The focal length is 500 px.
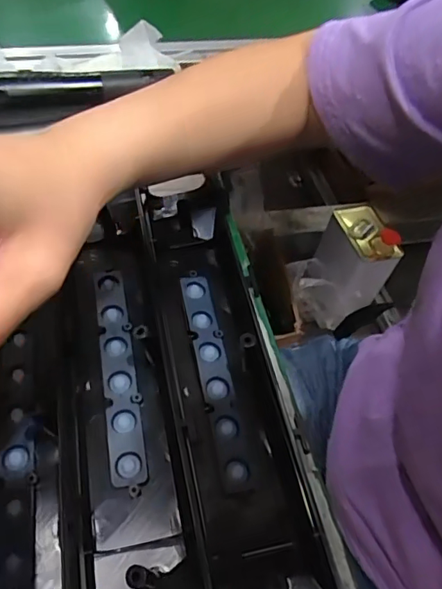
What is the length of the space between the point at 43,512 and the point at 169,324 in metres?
0.117

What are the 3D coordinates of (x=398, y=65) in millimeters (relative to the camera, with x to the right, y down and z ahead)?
(97, -126, 277)

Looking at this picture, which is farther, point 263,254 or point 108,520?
point 263,254

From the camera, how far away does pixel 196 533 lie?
22.3 cm

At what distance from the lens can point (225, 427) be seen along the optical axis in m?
0.256

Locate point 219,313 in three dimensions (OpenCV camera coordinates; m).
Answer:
(-0.002, 0.011, 0.299)

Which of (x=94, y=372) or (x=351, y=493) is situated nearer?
(x=94, y=372)

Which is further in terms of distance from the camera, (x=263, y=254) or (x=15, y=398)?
(x=263, y=254)

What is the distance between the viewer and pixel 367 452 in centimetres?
38.3

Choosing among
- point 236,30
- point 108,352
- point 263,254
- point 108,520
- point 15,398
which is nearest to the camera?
point 108,520

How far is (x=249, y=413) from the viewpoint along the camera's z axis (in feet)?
0.858

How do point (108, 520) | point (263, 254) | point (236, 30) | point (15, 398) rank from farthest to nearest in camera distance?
point (263, 254) → point (236, 30) → point (15, 398) → point (108, 520)

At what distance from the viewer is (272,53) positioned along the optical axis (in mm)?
319

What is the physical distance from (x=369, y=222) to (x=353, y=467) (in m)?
0.807

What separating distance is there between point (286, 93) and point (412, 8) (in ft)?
0.264

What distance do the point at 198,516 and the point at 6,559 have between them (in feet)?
0.278

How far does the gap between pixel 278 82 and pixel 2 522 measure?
28.2 cm

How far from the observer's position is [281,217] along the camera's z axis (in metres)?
1.262

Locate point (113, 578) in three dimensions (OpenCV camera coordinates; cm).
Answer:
(-4.6, 12.0, 21.0)

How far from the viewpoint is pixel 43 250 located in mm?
168

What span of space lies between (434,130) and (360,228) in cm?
84.7

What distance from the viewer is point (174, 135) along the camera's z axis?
0.809ft

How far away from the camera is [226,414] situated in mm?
260
